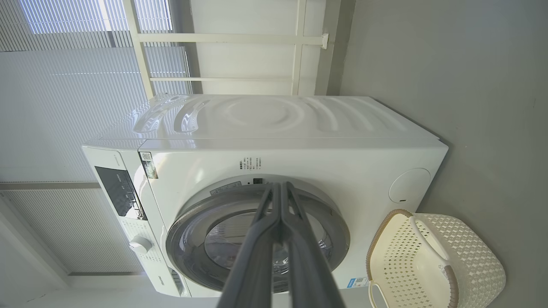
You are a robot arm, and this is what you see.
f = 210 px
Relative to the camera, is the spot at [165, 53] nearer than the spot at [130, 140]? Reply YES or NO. NO
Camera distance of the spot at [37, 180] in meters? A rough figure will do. 1.35
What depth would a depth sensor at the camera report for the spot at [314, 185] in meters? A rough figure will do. 0.43
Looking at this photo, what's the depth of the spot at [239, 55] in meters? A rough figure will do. 1.07
